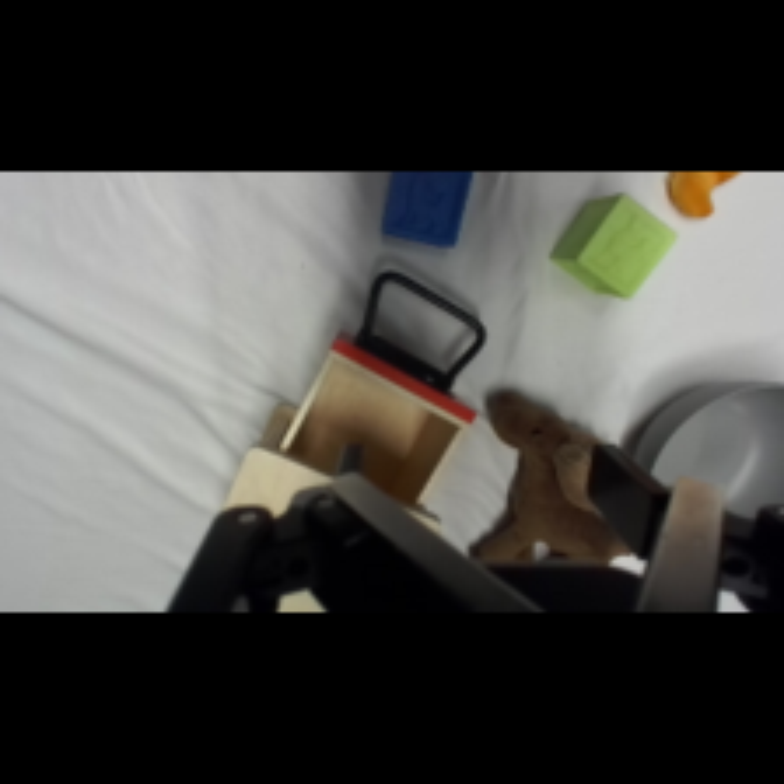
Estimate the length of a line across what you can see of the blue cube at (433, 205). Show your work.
Physical size ≈ 5.8 cm
Edges: (386, 196), (465, 212)
Size in pixels = √((465 − 386)² + (212 − 196)²) = 81 px
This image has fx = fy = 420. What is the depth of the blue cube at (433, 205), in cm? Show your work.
Depth = focal length × physical size ÷ size in pixels = 420 × 5.8 ÷ 81 = 30.1 cm
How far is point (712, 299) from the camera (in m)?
0.39
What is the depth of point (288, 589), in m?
0.10
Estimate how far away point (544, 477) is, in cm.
37.6
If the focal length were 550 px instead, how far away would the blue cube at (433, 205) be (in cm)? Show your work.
Depth = focal length × physical size ÷ size in pixels = 550 × 5.8 ÷ 81 = 39.4 cm
